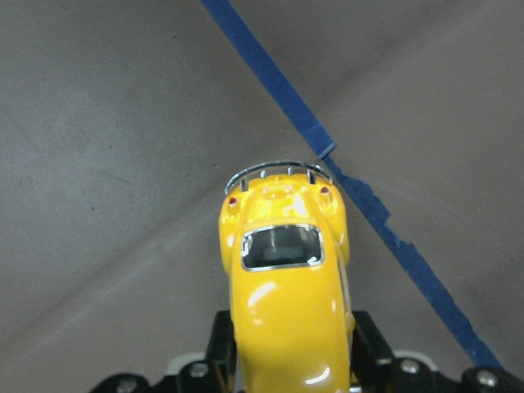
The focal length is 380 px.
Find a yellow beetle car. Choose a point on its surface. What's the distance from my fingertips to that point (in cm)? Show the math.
Where the fingertips would meet: at (291, 333), depth ≈ 16.0 cm
Yellow beetle car: at (284, 241), depth ≈ 12.6 cm
Ahead = object depth - fingertip depth = 12.6 - 16.0 = -3.4 cm
Right of the fingertips ≈ -0.5 cm
Down from the fingertips ≈ -4.3 cm
Straight-line distance = √(ahead² + right² + down²) = √((-3.4)² + (-0.5)² + (-4.3)²) = 5.5 cm
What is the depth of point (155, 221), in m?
0.18
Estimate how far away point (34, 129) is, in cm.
17.8
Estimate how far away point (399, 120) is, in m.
0.17
